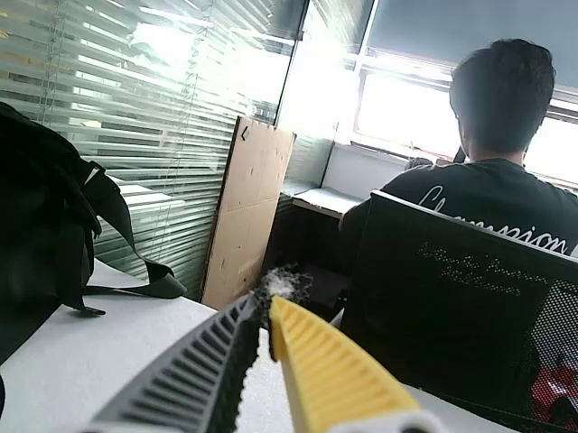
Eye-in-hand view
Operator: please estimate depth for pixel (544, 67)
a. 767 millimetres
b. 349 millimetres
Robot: a
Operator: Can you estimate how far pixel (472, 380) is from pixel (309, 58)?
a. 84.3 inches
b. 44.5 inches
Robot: b
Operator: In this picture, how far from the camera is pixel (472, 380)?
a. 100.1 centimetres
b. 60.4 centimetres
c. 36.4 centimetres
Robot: b
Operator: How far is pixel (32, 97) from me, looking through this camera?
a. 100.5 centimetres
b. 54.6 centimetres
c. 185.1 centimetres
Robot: b
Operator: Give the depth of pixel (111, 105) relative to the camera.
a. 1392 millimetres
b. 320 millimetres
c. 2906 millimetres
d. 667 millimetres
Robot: d
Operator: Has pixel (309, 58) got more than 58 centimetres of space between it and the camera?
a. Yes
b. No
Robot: a
